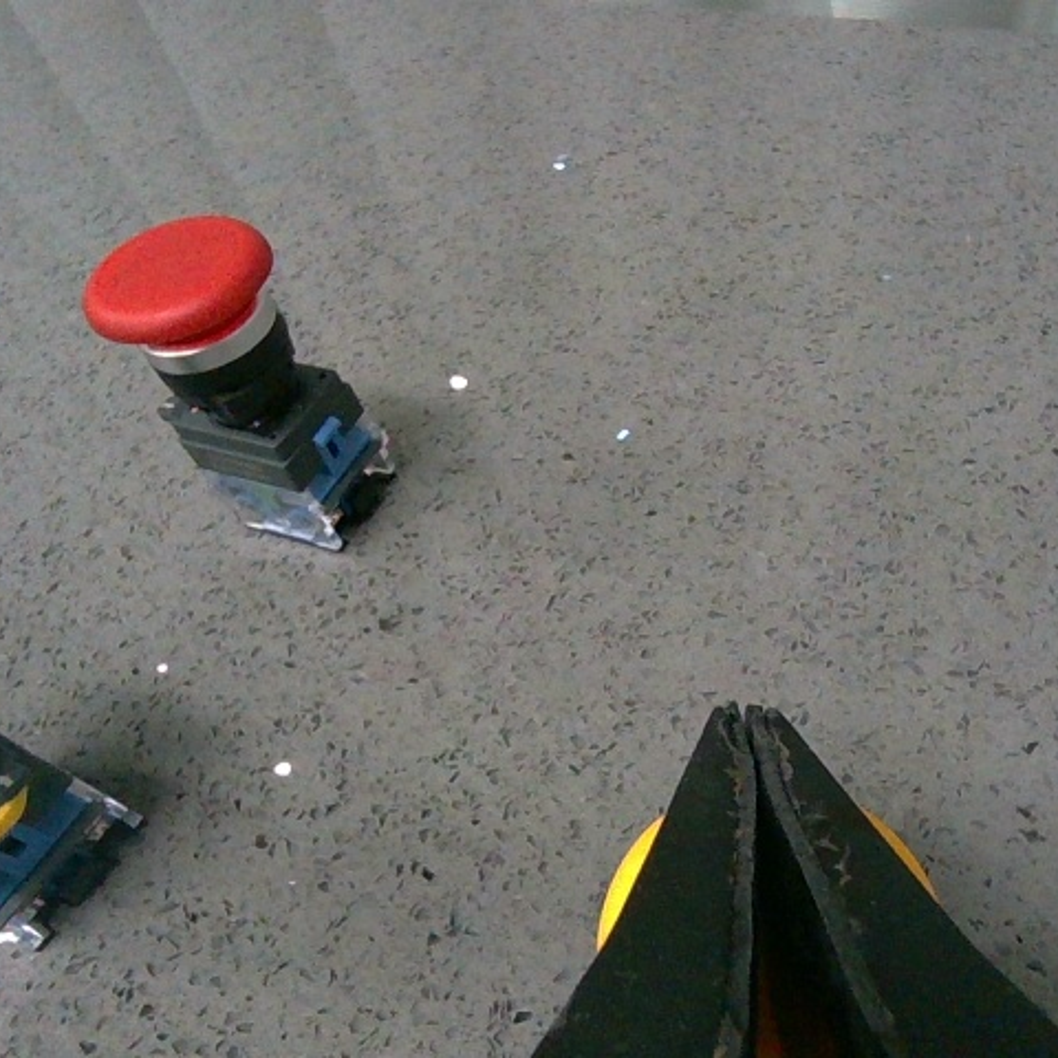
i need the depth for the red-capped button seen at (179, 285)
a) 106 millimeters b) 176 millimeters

b

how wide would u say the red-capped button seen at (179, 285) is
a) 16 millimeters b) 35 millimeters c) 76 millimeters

b

